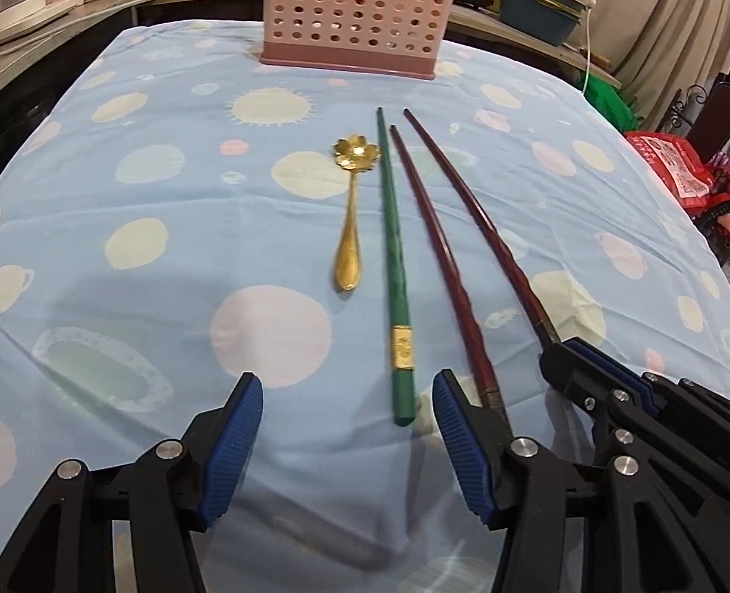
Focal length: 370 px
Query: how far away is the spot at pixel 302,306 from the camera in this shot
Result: 0.152 m
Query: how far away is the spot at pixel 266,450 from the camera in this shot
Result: 0.116 m
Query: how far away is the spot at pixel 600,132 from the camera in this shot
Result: 0.358 m
